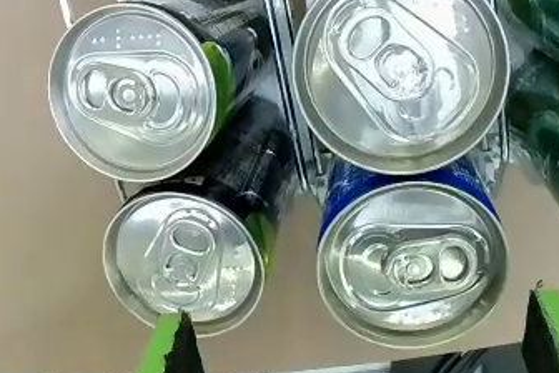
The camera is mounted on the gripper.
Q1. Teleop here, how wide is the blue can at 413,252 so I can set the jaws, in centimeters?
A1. 5.0 cm

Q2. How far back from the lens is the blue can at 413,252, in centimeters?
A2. 15.3 cm

